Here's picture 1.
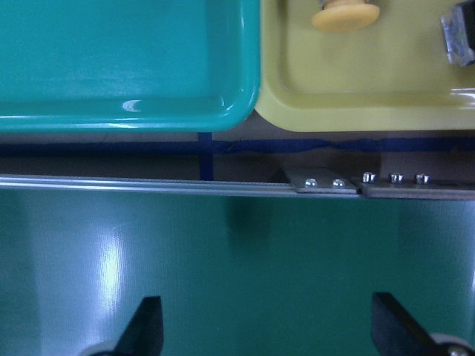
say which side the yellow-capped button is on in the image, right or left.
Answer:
right
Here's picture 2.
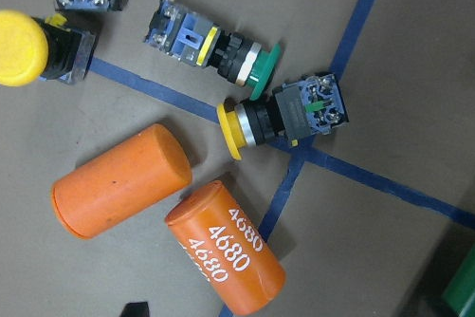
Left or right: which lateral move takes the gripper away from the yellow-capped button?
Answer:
right
